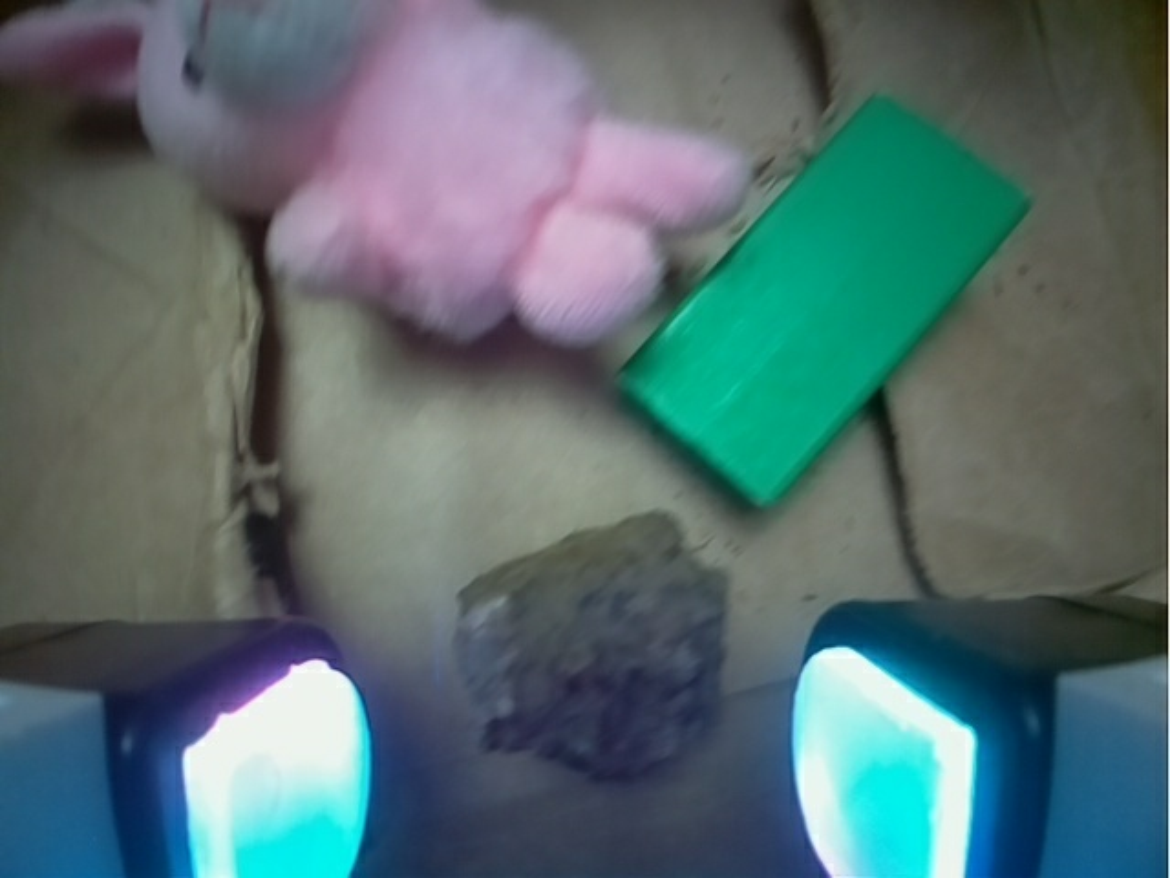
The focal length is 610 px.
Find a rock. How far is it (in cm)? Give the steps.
Location: (591, 639)
Edges: (472, 696), (723, 618)
Apparent size = sqrt((723 - 472)^2 + (696 - 618)^2) = 263 px
Real size ≈ 3.2 cm
Depth = focal length * real size / apparent size = 610 * 3.2 / 263 = 7.4 cm
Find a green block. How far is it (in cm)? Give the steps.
Location: (794, 330)
Edges: (752, 228), (898, 361)
Apparent size = sqrt((898 - 752)^2 + (361 - 228)^2) = 197 px
Real size ≈ 2.8 cm
Depth = focal length * real size / apparent size = 610 * 2.8 / 197 = 8.7 cm
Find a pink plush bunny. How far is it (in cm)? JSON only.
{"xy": [441, 163], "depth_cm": 7.2}
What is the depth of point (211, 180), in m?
0.08
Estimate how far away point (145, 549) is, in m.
0.09
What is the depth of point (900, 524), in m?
0.10
